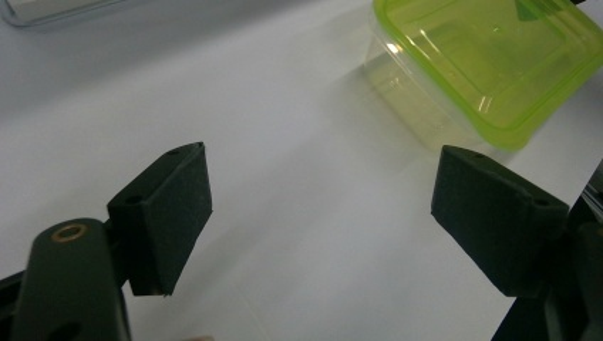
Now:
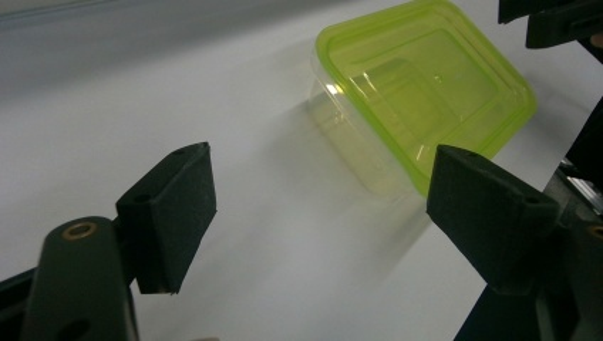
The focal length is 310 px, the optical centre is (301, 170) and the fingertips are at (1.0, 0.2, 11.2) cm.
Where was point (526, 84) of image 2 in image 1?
[596, 27]
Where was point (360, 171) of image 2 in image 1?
[418, 130]
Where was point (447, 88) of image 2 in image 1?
[507, 40]
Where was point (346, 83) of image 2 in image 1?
[406, 41]
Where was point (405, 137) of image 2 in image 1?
[467, 90]
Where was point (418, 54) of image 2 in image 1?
[474, 9]
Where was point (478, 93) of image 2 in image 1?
[541, 42]
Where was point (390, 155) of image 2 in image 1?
[454, 107]
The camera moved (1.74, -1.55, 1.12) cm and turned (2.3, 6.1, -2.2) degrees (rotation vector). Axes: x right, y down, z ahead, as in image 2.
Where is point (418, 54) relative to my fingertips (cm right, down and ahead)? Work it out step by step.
In image 1: (474, 9)
Lens distortion: small
Corrected for the turn = (474, 9) rotated by (-2.3, -6.1, 2.2) degrees = (436, 38)
Parallax in x = 436 - 418 = 18 px
Pixels from centre = 436 - 301 = 135 px
Depth = (focal length * move right - pixels from centre * move ahead) / parallax = (310 * 1.74 - 135 * 1.12) / 18 = (539.4 - 151.2) / 18 = 388.2 / 18 = 21.6 cm
Right of the camera = (x - centre x) * depth / focal length = (418 - 301) * 21.6 / 310 = 8.2 cm
Down from the camera = (y - centre y) * depth / focal length = (54 - 170) * 21.6 / 310 = -8.1 cm
Offset = (right, down, depth) - fingertips = (8.2, -8.1, 21.6) - (1.0, 0.2, 11.2) = (7.2, -8.3, 10.4) cm
Between the fingers? no
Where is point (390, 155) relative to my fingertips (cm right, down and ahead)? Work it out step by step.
In image 1: (454, 107)
Lens distortion: small
Corrected for the turn = (454, 107) rotated by (-2.3, -6.1, 2.2) degrees = (416, 127)
Parallax in y = 127 - 155 = -28 px
Pixels from centre = 127 - 170 = -43 px
Depth = (focal length * move down - pixels from centre * move ahead) / parallax = (310 * (-1.55) - (-43) * 1.12) / (-28) = (-480.5 - (-48.16)) / (-28) = -432.34 / (-28) = 15.4 cm
Right of the camera = (x - centre x) * depth / focal length = (390 - 301) * 15.4 / 310 = 4.4 cm
Down from the camera = (y - centre y) * depth / focal length = (155 - 170) * 15.4 / 310 = -0.7 cm
Offset = (right, down, depth) - fingertips = (4.4, -0.7, 15.4) - (1.0, 0.2, 11.2) = (3.4, -0.9, 4.2) cm
Between the fingers? no
